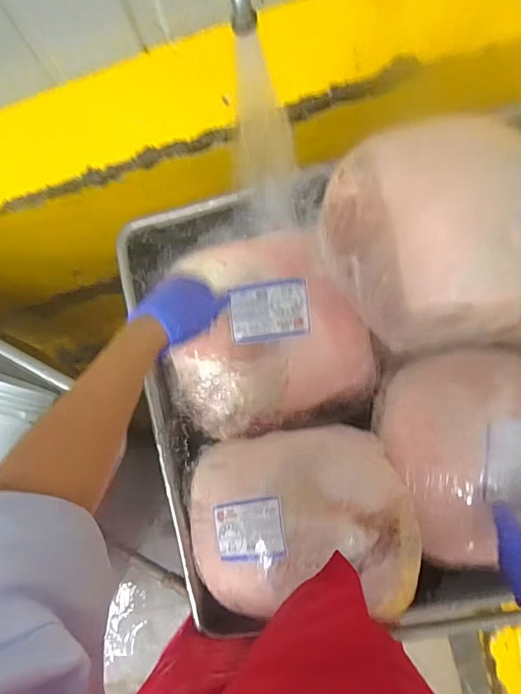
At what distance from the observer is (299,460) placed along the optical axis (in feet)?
1.815

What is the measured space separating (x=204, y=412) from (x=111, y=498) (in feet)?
1.436

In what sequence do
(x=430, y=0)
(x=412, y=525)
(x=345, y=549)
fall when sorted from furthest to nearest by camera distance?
(x=430, y=0)
(x=412, y=525)
(x=345, y=549)

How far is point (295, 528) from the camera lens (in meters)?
0.521

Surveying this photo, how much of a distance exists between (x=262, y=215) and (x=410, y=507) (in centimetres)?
46.0

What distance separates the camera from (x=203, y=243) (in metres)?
0.757

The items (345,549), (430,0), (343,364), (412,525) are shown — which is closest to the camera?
(345,549)

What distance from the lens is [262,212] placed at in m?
0.734

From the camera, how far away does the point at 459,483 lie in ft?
1.982

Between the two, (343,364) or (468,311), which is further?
(343,364)

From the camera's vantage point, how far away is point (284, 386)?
2.191 feet

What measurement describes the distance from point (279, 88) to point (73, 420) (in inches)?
23.37

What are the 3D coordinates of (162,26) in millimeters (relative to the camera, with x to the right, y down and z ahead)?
(-143, -424, 740)

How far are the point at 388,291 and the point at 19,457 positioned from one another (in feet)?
1.401

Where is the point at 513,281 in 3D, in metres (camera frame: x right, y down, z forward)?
(0.264, -0.056, 0.543)

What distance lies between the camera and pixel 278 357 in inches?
26.04

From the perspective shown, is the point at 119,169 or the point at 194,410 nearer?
the point at 194,410

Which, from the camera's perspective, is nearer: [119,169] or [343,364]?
[343,364]

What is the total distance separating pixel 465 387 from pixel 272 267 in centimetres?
30.1

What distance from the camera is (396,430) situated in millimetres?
654

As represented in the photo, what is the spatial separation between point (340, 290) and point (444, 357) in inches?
6.57

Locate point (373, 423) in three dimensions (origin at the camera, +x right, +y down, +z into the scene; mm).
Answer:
(163, 124, 685)

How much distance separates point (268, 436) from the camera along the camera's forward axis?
620 millimetres
